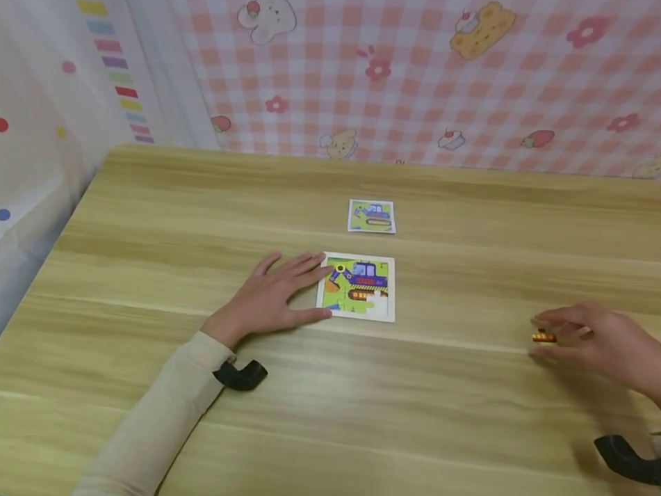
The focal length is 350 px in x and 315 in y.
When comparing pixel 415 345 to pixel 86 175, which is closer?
pixel 415 345

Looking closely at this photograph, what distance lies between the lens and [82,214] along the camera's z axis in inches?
21.25

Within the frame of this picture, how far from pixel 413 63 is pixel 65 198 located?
594 mm

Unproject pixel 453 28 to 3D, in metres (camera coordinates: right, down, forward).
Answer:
(0.146, -0.293, 0.438)

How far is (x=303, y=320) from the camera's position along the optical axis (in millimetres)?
459

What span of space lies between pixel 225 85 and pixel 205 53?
5.7 cm

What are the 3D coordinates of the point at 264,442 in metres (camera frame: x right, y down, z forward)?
(-0.075, 0.247, 0.391)

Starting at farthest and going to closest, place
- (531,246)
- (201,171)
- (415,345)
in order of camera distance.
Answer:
(201,171)
(531,246)
(415,345)

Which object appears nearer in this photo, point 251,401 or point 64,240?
point 251,401

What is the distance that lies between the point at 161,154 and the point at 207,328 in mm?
407

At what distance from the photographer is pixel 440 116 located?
55.1 cm

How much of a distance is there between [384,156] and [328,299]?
1.026ft

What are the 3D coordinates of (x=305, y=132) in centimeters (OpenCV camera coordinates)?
(-4.4, -22.3, 60.2)

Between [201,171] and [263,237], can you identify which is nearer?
[263,237]

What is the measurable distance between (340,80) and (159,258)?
1.317 ft

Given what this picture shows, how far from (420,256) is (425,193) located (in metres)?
0.14

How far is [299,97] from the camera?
54.0 cm

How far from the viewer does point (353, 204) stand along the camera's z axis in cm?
59.4

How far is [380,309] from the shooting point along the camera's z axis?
1.624 ft

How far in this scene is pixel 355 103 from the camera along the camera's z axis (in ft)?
1.79

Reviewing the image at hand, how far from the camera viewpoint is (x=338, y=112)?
561mm

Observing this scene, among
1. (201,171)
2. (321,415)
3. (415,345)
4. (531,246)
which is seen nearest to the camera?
(321,415)

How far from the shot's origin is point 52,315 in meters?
0.45
